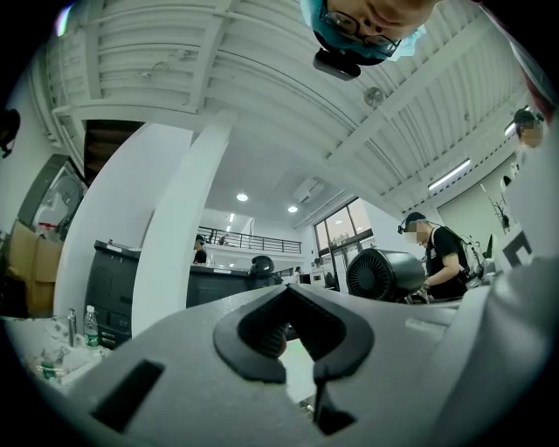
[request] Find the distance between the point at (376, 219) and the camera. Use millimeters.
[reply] The depth is 4351 mm.
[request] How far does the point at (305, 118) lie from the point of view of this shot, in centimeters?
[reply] It's about 139 cm away.
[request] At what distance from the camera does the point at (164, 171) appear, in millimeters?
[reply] Maybe 1717 mm.
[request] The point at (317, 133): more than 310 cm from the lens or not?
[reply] No.
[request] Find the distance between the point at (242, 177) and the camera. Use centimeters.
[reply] It's roughly 558 cm from the lens.
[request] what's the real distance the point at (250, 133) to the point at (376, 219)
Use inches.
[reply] That's roughly 199 in.
